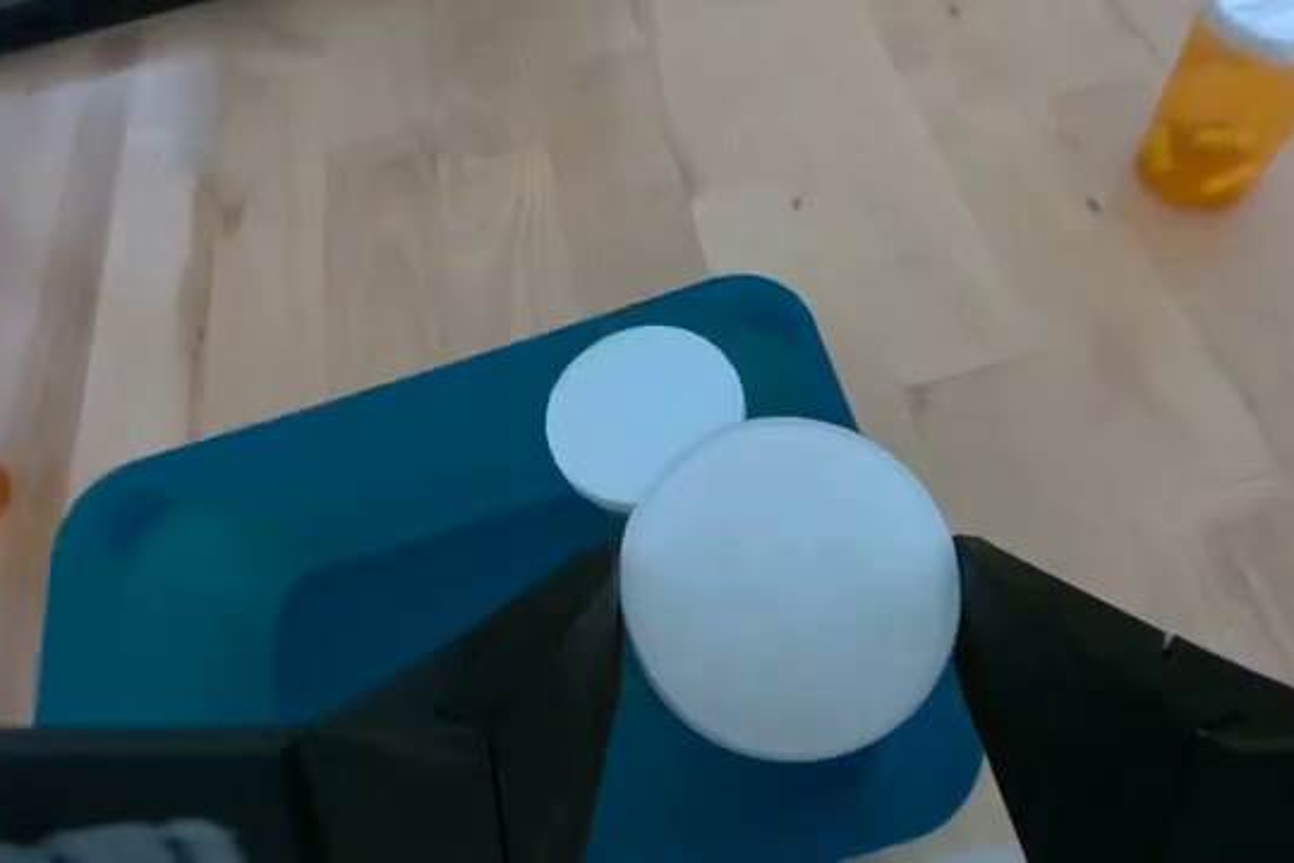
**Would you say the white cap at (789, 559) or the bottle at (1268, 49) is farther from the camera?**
The bottle

